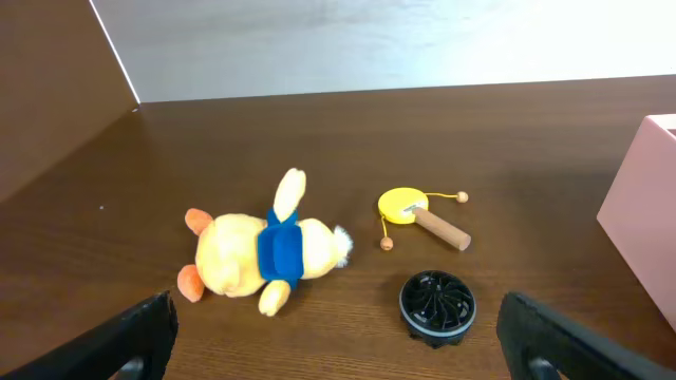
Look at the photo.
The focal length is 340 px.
If the picture were mirrored horizontally, on which side of the yellow plush duck would the yellow disc show up, left or right?
Answer: left
Explaining to a person looking back at the camera: is the yellow disc on their left or right relative to the yellow plush duck?
Answer: left
